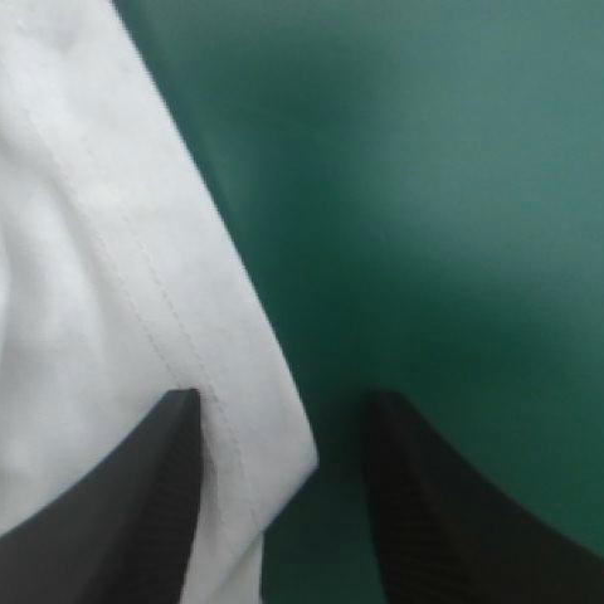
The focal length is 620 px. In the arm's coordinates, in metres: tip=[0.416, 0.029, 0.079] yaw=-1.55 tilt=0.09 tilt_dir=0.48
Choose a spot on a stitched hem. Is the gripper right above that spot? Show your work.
Stitched hem: at (242, 414)
Going straight down, the gripper lands at: (285, 436)
Offset right in the picture ≈ -0.008 m
Offset up in the picture ≈ 0.006 m
Picture right, in the arm's axes = (cos(yaw), sin(yaw)) = (cos(-1.55), sin(-1.55)) = (0.021, -1.000)
Picture up, in the arm's axes = (-sin(yaw), cos(yaw)) = (1.000, 0.021)
Move = offset right × picture right + offset up × picture up = -0.008 × (0.021, -1.000) + 0.006 × (1.000, 0.021) = (0.006, 0.008) m
New position = tip + move = (0.416, 0.029) + (0.006, 0.008) = (0.422, 0.037) m
Length of the move = √(0.006² + 0.008²) = 0.010 m
Lined up (within 0.02 m)? 0.010 < 0.02, so yes
